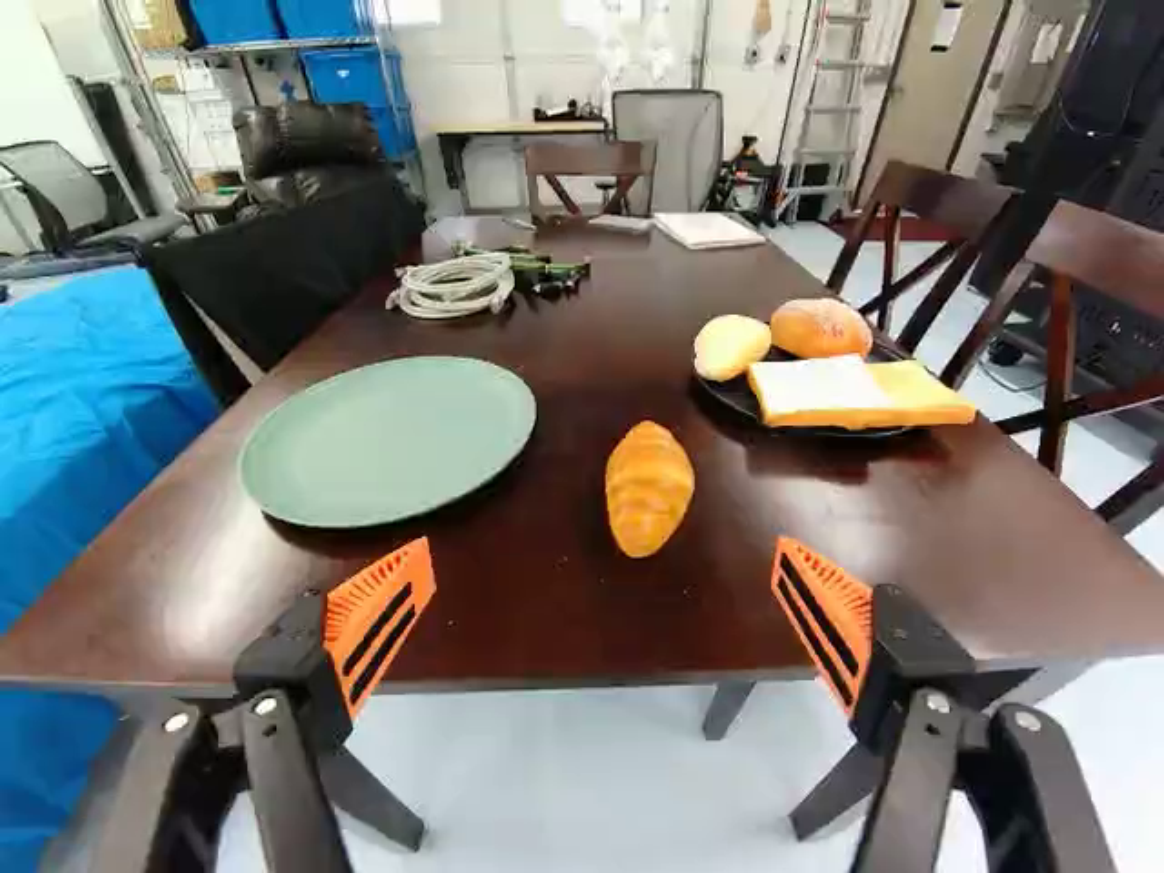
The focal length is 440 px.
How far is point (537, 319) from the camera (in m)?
0.629
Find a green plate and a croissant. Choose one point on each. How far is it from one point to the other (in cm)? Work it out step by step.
Green plate: pixel (382, 444), depth ≈ 40.0 cm
Croissant: pixel (648, 468), depth ≈ 31.7 cm
Gap in the image plane ≈ 23.5 cm
Depth gap = 40.0 - 31.7 = 8.3 cm
Distance = sqrt(gap in the image plane^2 + depth gap^2) = sqrt(23.5^2 + 8.3^2) = 24.9 cm
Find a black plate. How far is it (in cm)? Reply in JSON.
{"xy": [733, 391], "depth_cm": 46.1}
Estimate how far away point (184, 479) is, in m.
0.369
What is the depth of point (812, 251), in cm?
341.9
